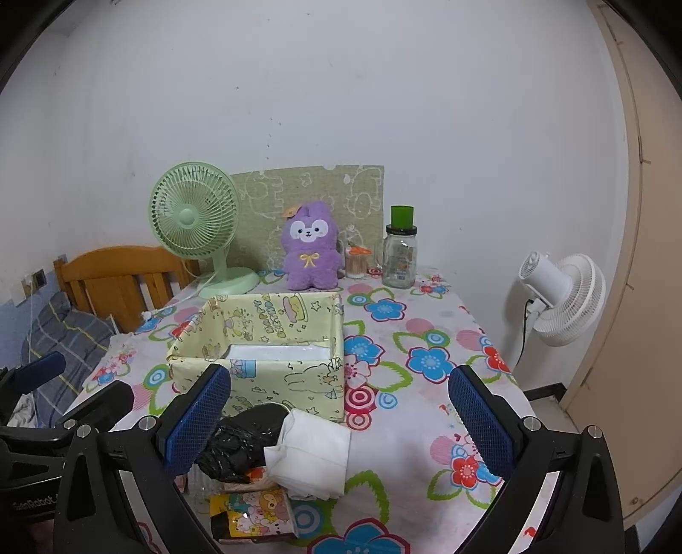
1. Could you work out the distance between the purple plush @ (311, 252) and the crumpled black plastic bag @ (243, 439)?
45.1 cm
2. Could you work out the distance between the green lid @ (402, 217) and the yellow cartoon-print box @ (264, 341)?
37.9 cm
3. Could you work out the distance between the green desk fan @ (196, 226) and the white floor fan @ (563, 298)?
91.9 cm
4. Could you work out the distance between the folded white cloth @ (311, 452) and the surface at (549, 227)?
91.5 cm
5. Could you work out the distance between the surface at (463, 242) and the surface at (397, 120)?
38.5 cm
6. Could you work out the distance between the surface at (420, 311) and the surface at (209, 402)?
46.6 cm
